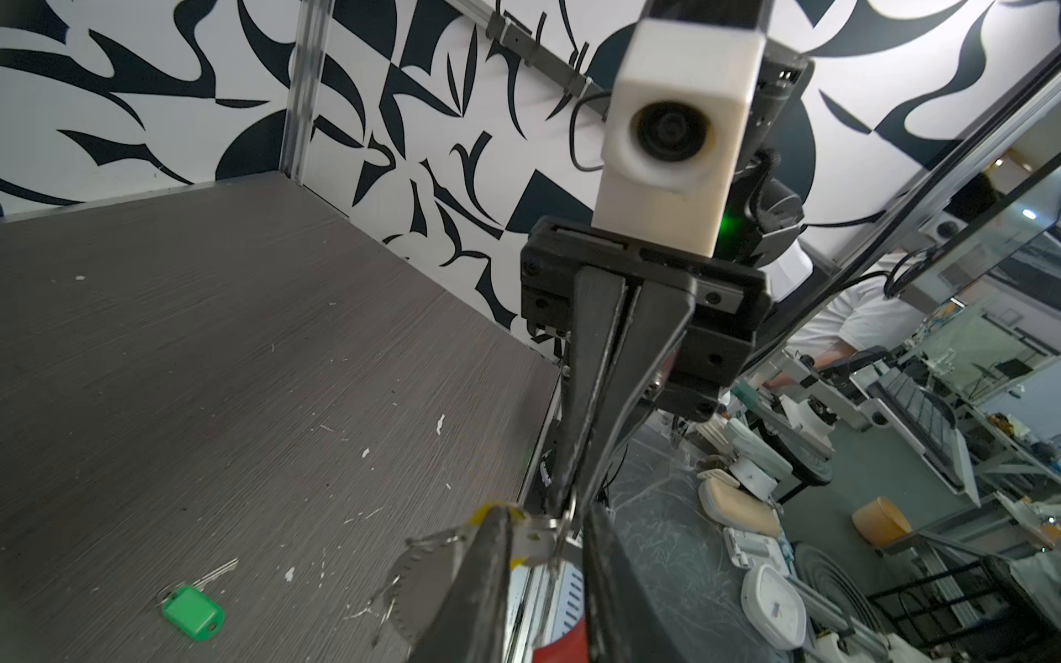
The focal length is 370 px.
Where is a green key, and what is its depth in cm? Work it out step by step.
Position in the image: (193, 611)
Opposite edges: (170, 594), (217, 632)
Size in the image = √((217 − 170)² + (632 − 594)²) = 60 px
Physical size ≈ 5.0 cm
Depth = focal length × physical size ÷ size in the image = 370 × 5.0 ÷ 60 = 30.8 cm
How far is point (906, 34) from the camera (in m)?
0.517
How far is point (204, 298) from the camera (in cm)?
50.6
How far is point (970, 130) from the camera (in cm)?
54.3
